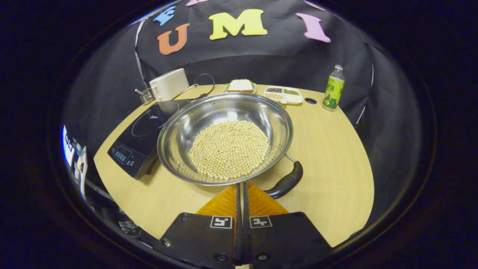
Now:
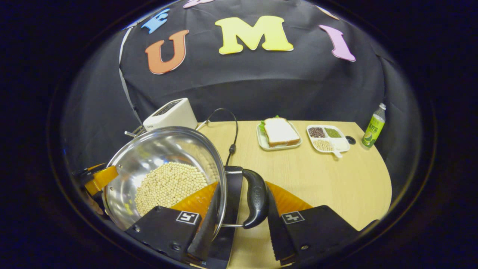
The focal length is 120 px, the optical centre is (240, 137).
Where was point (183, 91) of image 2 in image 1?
[182, 65]
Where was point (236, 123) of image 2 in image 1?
[214, 84]
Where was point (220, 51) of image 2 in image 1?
[210, 37]
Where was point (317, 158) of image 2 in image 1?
hidden
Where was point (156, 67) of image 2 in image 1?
[164, 49]
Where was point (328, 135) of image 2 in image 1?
[284, 92]
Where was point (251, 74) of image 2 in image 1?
[232, 52]
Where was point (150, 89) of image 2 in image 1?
[158, 64]
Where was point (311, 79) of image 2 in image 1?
[282, 54]
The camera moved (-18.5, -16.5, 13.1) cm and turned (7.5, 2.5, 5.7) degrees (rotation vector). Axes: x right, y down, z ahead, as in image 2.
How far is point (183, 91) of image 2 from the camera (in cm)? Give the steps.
Same point in image 1: (182, 65)
Lens distortion: too large to triangulate
Depth ~ 56.1 cm
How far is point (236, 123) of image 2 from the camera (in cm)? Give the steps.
Same point in image 1: (214, 84)
Lens distortion: too large to triangulate
Depth ~ 51.3 cm
